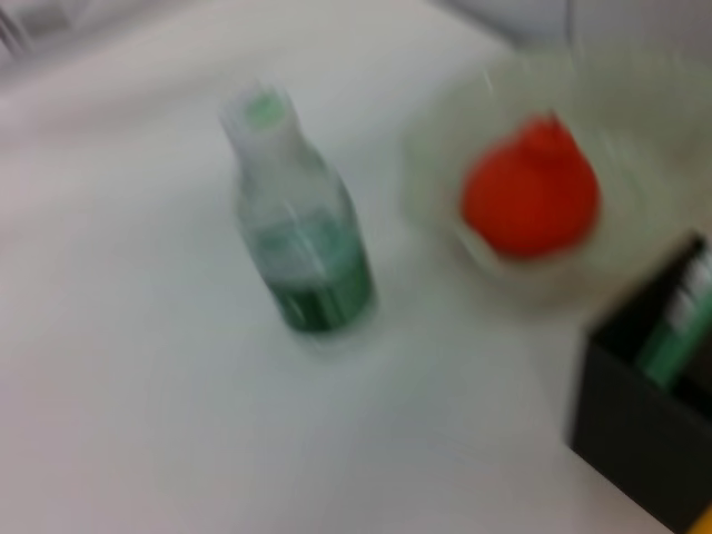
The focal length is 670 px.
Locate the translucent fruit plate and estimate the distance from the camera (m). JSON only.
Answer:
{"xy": [434, 156], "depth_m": 0.475}

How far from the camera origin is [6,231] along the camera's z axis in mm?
519

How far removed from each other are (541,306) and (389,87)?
0.833 feet

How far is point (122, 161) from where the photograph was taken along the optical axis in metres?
0.548

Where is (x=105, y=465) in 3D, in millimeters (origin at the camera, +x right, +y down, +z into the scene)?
(-142, 109, 375)

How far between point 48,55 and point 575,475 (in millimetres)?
629

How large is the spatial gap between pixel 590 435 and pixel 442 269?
0.145m

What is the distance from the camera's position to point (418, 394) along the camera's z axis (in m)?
0.371

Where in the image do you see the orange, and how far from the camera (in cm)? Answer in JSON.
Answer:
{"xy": [528, 200], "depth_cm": 39.3}

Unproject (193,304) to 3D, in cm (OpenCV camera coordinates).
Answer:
(-11.1, 2.3, 44.0)

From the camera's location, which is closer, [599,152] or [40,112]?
[599,152]

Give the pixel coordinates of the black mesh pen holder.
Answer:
(645, 446)

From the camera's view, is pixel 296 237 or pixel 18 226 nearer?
pixel 296 237

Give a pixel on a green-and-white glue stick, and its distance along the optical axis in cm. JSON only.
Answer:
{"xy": [679, 327], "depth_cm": 24.8}

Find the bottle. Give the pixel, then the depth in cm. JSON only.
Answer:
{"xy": [298, 238], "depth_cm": 32.9}

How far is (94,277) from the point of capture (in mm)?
471

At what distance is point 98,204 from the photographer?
52.0 cm

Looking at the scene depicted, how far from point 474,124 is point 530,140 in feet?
0.336

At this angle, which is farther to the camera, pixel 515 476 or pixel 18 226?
pixel 18 226

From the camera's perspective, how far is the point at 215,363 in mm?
407

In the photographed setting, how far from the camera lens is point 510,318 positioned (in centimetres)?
39.2

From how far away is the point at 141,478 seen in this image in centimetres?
36.6
